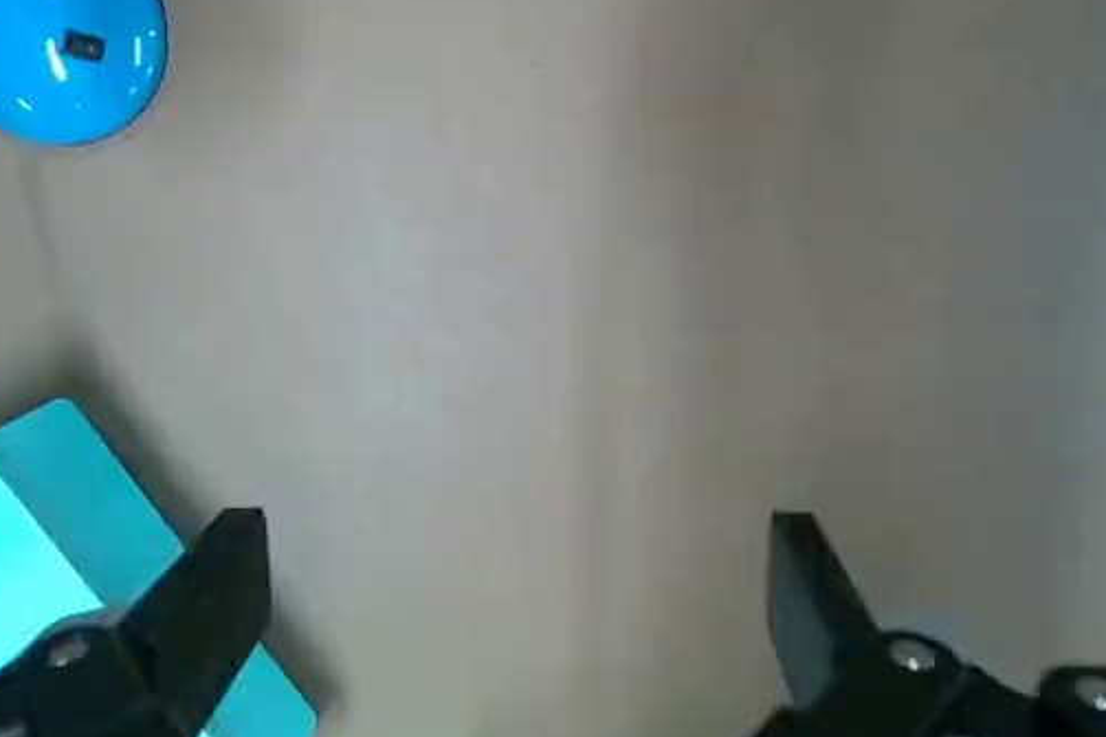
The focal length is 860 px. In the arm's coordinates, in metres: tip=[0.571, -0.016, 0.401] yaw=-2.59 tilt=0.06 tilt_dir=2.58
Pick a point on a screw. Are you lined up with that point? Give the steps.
Screw: pixel (1096, 691)
Where the gripper would land: (551, 214)
Offset right in the image ≈ 0.063 m
Offset up in the image ≈ 0.015 m (measured parallel to the ground, though from here the point appears below the landing spot)
Image right, in the arm's axes = (cos(yaw), sin(yaw)) = (cos(-2.59), sin(-2.59)) = (-0.852, -0.524)
Image up, in the arm's axes = (-sin(yaw), cos(yaw)) = (0.524, -0.852)
Move = offset right × image right + offset up × image up = 0.063 × (-0.852, -0.524) + 0.015 × (0.524, -0.852) = (-0.046, -0.046) m
Target = tip + move = (0.571, -0.016) + (-0.046, -0.046) = (0.525, -0.062) m
Length of the move = √((-0.046)² + (-0.046)²) = 0.065 m
Lined up (within 0.02 m)? 0.065 ≥ 0.02, so no
